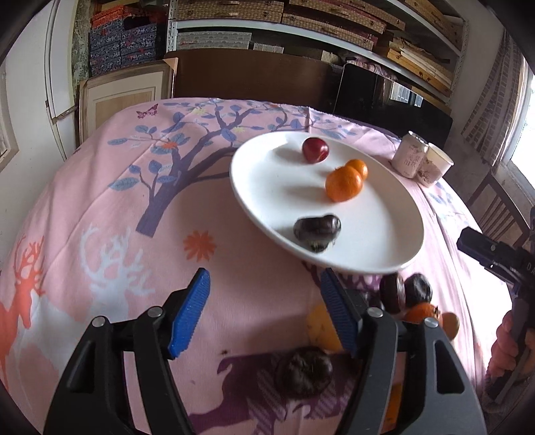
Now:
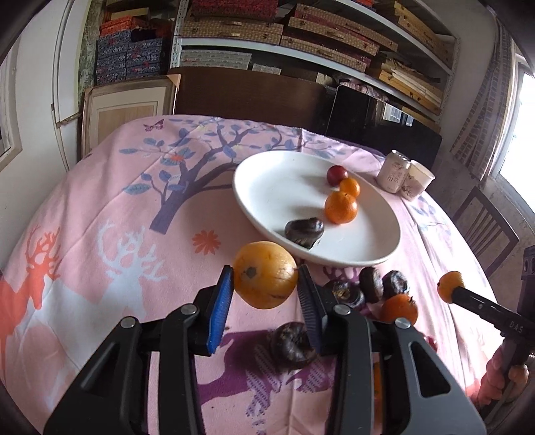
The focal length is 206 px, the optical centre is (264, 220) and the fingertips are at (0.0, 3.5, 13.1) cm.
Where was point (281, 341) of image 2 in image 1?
[290, 372]
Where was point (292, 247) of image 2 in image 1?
[298, 251]
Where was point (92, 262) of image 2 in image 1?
[75, 275]
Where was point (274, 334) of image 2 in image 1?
[281, 362]
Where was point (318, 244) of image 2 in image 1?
[332, 245]
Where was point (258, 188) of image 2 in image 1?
[259, 176]
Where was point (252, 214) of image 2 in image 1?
[250, 208]
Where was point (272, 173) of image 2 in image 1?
[276, 158]
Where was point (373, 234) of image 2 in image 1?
[393, 231]
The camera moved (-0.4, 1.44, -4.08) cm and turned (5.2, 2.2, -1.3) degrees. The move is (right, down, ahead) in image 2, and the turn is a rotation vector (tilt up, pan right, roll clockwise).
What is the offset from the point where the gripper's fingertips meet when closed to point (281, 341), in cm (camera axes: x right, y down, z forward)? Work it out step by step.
Same point in image 1: (290, 372)
Lens distortion: too large to triangulate
Depth ≈ 13.7 cm
Right of the camera ≈ 1.3 cm
Down from the camera ≈ 9.2 cm
Offset = (right, down, depth) − fingertips = (1.3, 9.2, 13.7) − (0.0, 3.5, 13.1) = (1.3, 5.7, 0.6) cm
Between the fingers? no
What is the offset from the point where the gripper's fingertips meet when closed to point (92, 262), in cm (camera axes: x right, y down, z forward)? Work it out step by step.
Same point in image 1: (75, 275)
Lens distortion: too large to triangulate
Depth ≈ 15.5 cm
Right of the camera ≈ -18.0 cm
Down from the camera ≈ 4.4 cm
Offset = (right, down, depth) − fingertips = (-18.0, 4.4, 15.5) − (0.0, 3.5, 13.1) = (-18.0, 0.9, 2.4) cm
Between the fingers? no
